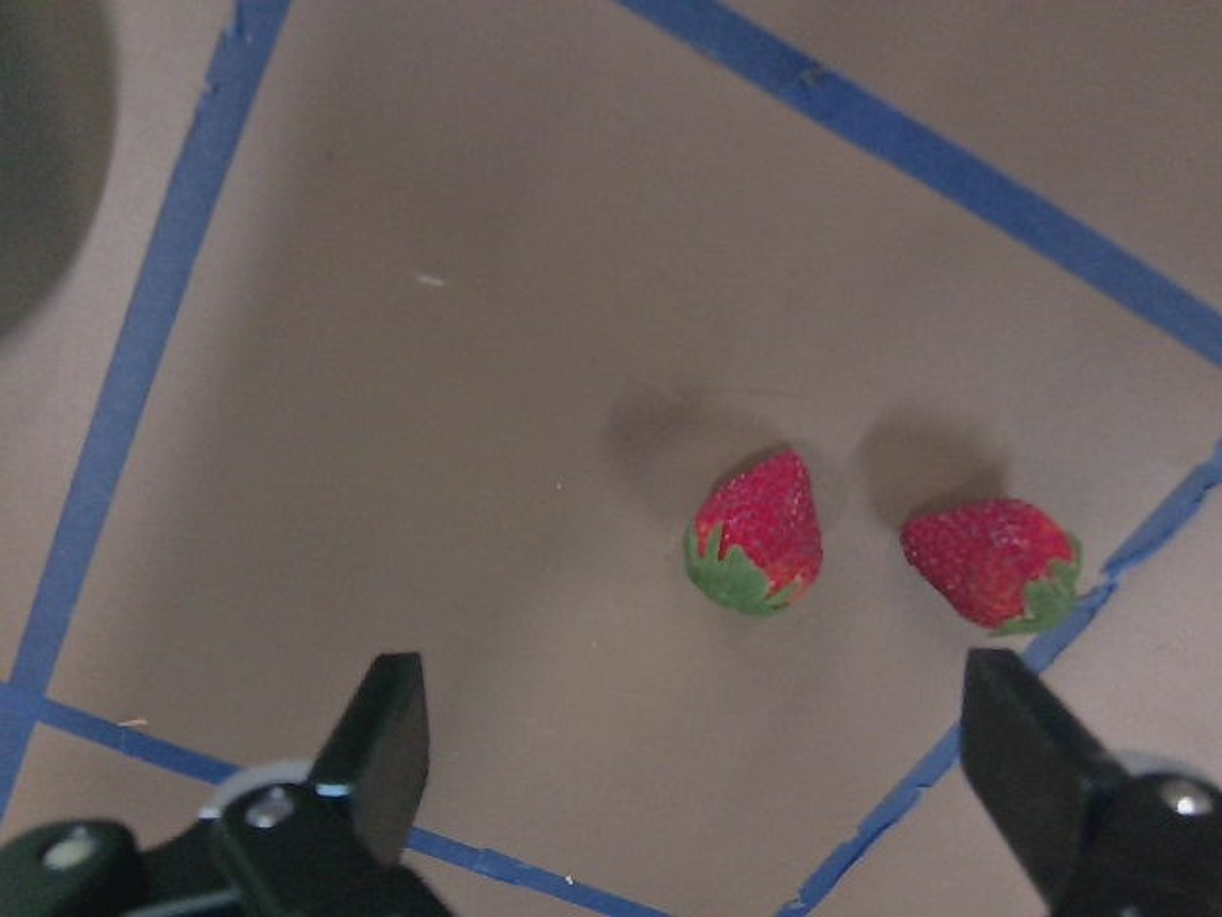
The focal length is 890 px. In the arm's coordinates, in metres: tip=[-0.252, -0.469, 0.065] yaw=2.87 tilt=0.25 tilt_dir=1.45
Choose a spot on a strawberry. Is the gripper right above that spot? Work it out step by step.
Strawberry: pixel (753, 535)
Spot straight below the gripper: (667, 497)
Error right in the picture ≈ 0.017 m
Error up in the picture ≈ 0.004 m
Picture right, in the arm's axes = (cos(yaw), sin(yaw)) = (cos(2.87), sin(2.87)) = (-0.963, 0.268)
Picture up, in the arm's axes = (-sin(yaw), cos(yaw)) = (-0.268, -0.963)
Move = error right × picture right + error up × picture up = 0.017 × (-0.963, 0.268) + 0.004 × (-0.268, -0.963) = (-0.017, 0.001) m
New position = tip + move = (-0.252, -0.469) + (-0.017, 0.001) = (-0.269, -0.468) m
Distance to move = √((-0.017)² + 0.001²) = 0.017 m
Lined up (within 0.02 m)? 0.017 < 0.02, so yes
